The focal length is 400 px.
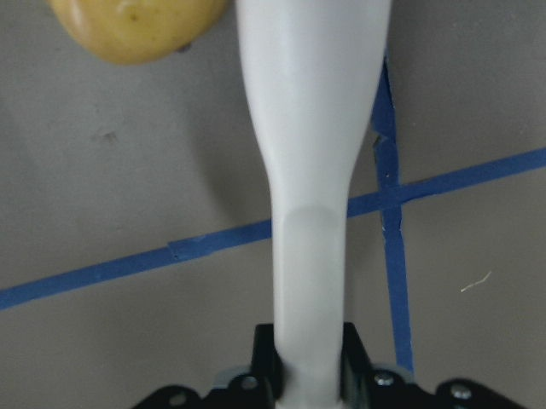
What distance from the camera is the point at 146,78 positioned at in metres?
0.15

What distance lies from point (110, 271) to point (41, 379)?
8.1 cm

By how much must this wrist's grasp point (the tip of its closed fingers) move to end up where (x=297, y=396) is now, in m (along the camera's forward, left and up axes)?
(-0.028, 0.004, -0.006)

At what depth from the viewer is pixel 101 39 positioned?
12.5 centimetres

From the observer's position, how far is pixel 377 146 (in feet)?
0.56

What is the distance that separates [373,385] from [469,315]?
5.58 inches

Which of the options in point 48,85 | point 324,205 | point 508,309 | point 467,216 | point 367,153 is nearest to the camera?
point 324,205

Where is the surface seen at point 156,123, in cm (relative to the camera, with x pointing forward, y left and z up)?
(15.4, 4.6, 3.2)

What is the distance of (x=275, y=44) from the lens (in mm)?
106

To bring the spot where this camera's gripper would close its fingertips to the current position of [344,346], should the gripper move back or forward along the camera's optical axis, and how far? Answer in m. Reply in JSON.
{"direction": "back", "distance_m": 0.022}

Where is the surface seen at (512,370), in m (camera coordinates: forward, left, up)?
(0.251, -0.152, -0.105)

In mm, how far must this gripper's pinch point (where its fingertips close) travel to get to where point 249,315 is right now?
50

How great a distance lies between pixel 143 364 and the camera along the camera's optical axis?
21.1cm

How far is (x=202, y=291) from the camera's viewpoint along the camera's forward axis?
0.19 m

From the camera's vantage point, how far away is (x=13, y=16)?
132 millimetres

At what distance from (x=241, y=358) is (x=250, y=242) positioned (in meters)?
0.07

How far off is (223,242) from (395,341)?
0.12 meters

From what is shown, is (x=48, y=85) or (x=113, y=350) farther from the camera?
(x=113, y=350)

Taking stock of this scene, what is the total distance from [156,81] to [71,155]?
0.05 m

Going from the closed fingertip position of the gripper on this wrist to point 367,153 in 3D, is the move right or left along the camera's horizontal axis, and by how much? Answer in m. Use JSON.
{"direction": "right", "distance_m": 0.028}

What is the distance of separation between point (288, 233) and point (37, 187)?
0.355 ft

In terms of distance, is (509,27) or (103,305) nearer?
(509,27)

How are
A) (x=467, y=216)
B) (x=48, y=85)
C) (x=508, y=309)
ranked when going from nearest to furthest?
1. (x=48, y=85)
2. (x=467, y=216)
3. (x=508, y=309)

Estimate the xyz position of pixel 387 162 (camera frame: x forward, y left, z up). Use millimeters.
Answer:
(174, -50, 19)

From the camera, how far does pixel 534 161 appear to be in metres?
0.18

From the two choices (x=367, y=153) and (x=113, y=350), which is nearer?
(x=367, y=153)

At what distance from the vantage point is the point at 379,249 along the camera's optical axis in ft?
0.64
